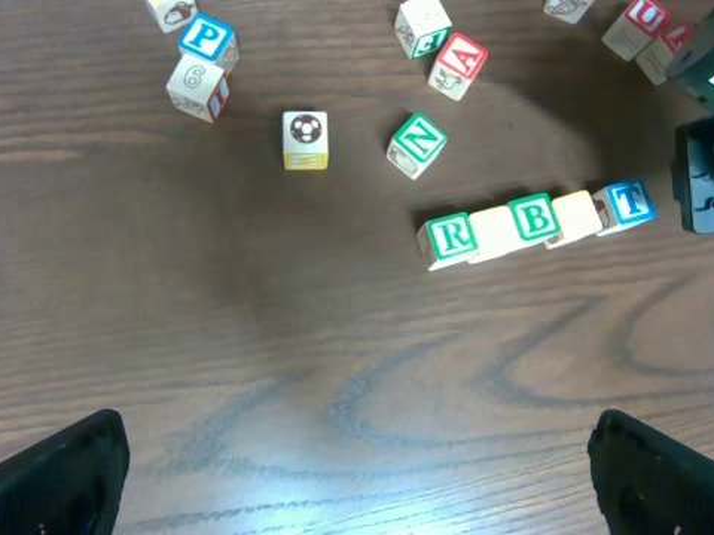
please estimate depth for the point at column 576, row 455
Answer in a sentence. I'd say 332 mm.
whats closer to the camera the point at column 176, row 439 or the point at column 400, row 31
Answer in a sentence. The closer one is the point at column 176, row 439.
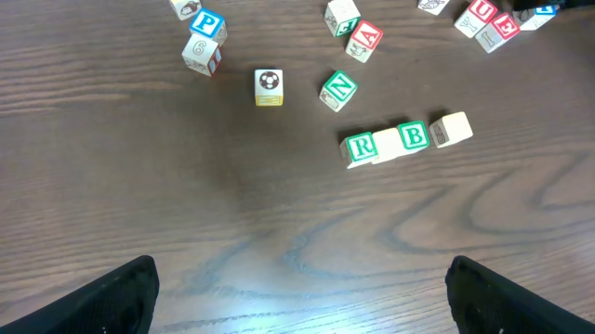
please estimate depth for the point at column 297, row 229
Answer in a sentence. I'd say 327 mm.
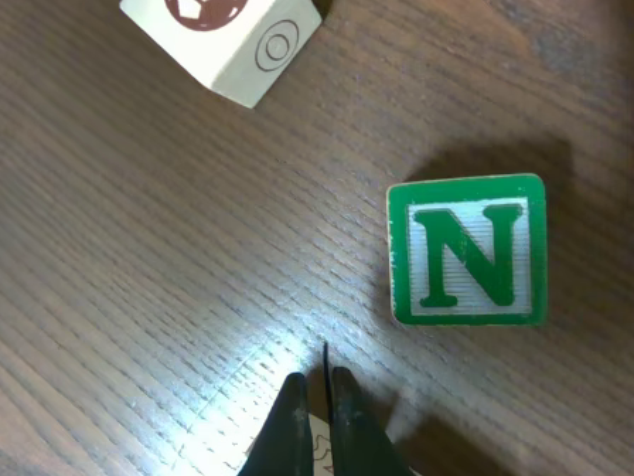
please estimate depth for the point at column 44, row 284
Answer in a sentence. I'd say 148 mm.
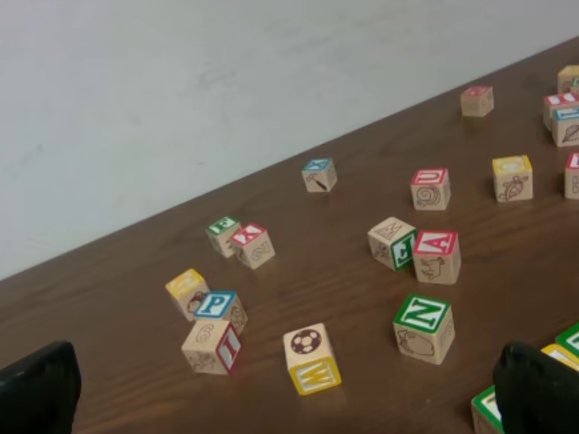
please estimate depth for the point at column 349, row 305
Answer in a sentence. I'd say 349 mm.
